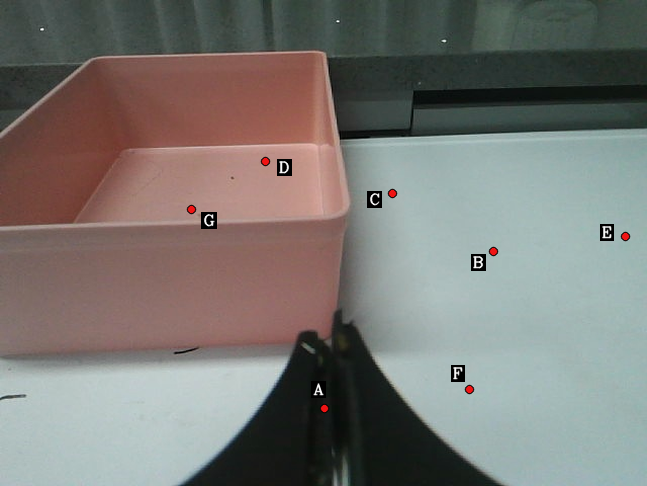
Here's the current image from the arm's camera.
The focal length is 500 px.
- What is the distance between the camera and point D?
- 0.531 m
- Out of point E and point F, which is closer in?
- point F
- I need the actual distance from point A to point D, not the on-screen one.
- 0.461 m
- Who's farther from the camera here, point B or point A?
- point B
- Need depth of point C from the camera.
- 0.476 m
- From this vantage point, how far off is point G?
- 0.454 m
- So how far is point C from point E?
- 0.196 m
